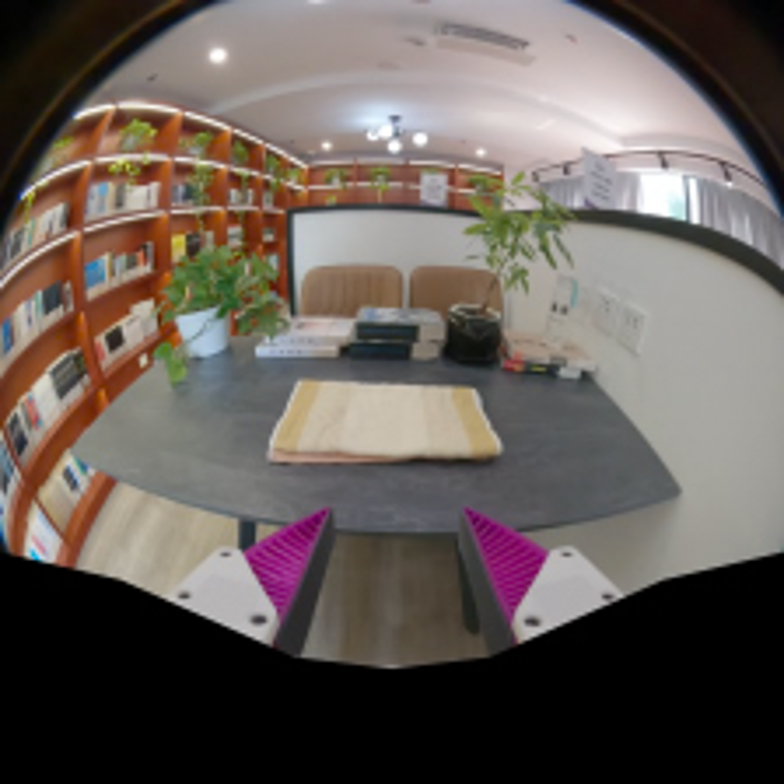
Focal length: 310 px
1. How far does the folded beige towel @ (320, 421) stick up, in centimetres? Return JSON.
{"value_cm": 2.3}
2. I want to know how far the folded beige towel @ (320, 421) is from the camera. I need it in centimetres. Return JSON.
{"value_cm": 46.2}
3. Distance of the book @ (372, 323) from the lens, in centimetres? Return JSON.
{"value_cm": 67.6}
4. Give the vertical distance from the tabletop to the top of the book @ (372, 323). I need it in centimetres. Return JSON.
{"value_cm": 8.7}
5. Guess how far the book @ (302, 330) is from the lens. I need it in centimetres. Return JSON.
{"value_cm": 73.1}
